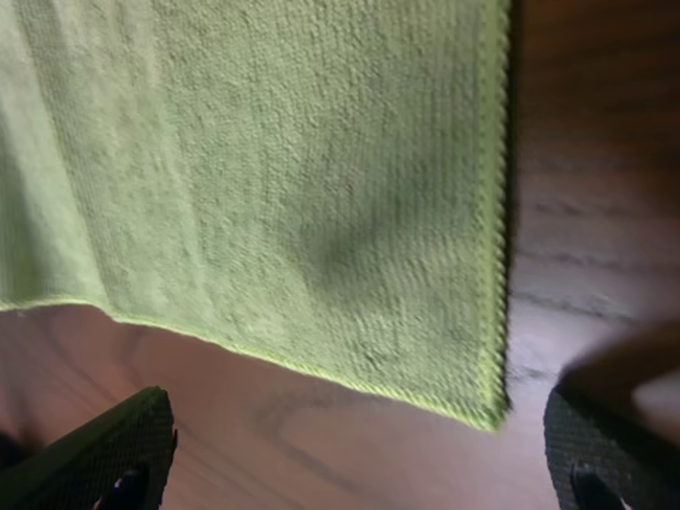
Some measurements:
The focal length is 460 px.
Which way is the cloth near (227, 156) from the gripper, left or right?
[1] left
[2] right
[1]
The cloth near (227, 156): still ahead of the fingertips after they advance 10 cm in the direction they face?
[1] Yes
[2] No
[2]
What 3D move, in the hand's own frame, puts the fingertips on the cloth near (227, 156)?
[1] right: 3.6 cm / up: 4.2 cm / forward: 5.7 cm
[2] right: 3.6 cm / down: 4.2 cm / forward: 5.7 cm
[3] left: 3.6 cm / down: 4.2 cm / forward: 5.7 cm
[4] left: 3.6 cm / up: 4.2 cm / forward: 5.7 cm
[4]
